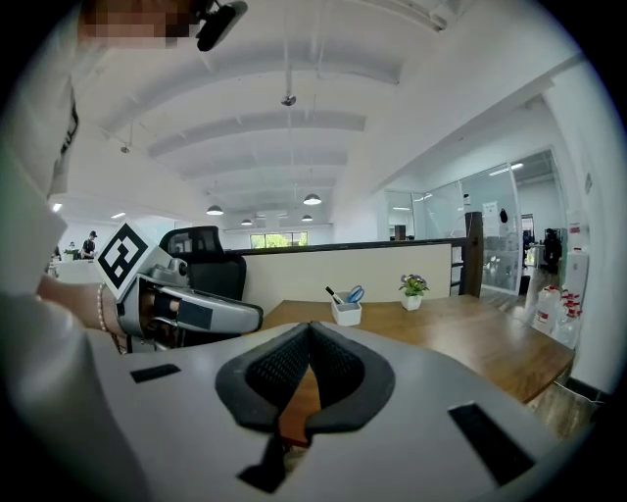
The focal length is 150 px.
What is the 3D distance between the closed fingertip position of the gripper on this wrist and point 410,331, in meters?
0.479

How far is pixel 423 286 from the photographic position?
49.1 cm

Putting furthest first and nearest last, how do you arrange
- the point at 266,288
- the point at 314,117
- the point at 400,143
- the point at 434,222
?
the point at 434,222 → the point at 314,117 → the point at 400,143 → the point at 266,288

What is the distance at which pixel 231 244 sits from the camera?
5.223 meters

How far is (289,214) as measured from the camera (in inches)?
222.32

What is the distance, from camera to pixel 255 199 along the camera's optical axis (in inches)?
209.24

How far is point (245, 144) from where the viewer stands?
299.8 centimetres

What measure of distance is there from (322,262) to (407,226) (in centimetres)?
383.7

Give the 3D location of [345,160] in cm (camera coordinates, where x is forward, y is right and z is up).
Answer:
(400.1, 98.6, 263.5)

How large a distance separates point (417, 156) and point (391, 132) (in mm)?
835

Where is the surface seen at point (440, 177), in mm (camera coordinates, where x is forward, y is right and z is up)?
(2687, 3066, 1684)

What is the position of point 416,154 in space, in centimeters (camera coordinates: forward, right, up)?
(157.5, 143.0, 128.5)

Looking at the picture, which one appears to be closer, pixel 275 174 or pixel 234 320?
pixel 234 320

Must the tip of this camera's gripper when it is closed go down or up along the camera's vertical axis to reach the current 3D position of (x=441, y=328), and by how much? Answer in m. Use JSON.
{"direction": "down", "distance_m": 0.211}

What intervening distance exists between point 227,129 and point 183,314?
3941 millimetres

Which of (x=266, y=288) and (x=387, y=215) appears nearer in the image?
(x=266, y=288)

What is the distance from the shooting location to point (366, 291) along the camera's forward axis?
0.803 metres

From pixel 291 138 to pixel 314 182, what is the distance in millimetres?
2105

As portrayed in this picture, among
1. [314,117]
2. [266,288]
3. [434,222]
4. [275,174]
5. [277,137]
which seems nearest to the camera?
[266,288]

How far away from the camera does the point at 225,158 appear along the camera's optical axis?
10.852 ft

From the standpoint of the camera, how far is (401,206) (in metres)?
3.598

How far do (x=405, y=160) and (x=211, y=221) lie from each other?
6.103 meters

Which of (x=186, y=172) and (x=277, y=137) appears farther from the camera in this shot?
(x=186, y=172)

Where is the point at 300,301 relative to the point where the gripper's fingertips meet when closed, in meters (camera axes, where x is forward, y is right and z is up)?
(0.642, -0.057, -0.227)

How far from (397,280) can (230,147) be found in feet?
14.084

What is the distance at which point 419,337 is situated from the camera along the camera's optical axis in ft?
1.137

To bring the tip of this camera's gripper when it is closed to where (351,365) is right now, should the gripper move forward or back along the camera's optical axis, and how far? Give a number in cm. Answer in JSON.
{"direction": "back", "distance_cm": 4.7}
